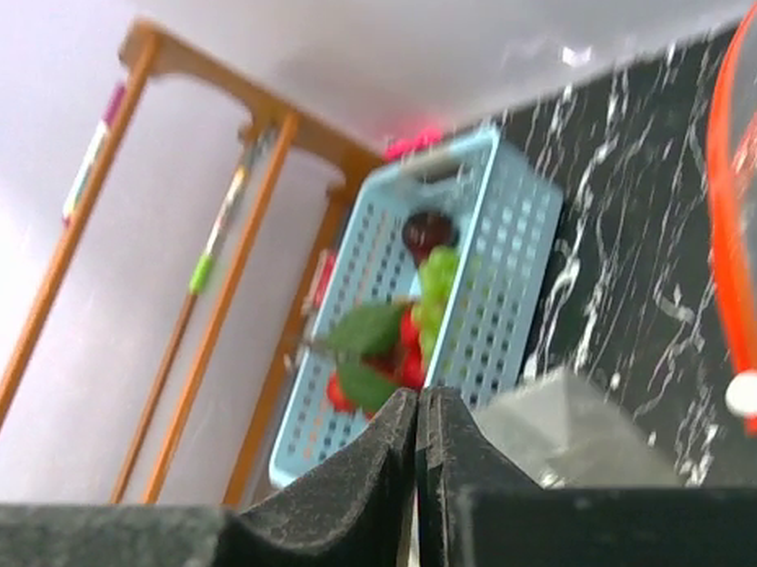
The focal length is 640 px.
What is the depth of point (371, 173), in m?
0.712
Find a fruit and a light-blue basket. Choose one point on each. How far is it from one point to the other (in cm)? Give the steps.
Fruit: pixel (429, 230), depth ≈ 58.8 cm
Light-blue basket: pixel (459, 181), depth ≈ 54.6 cm
Offset in the image plane ≈ 4.4 cm
Depth offset = 58.8 − 54.6 = 4.2 cm
Distance = √(offset in the image plane² + depth offset²) = √(4.4² + 4.2²) = 6.1 cm
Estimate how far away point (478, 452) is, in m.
0.103
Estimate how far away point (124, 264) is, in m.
0.708
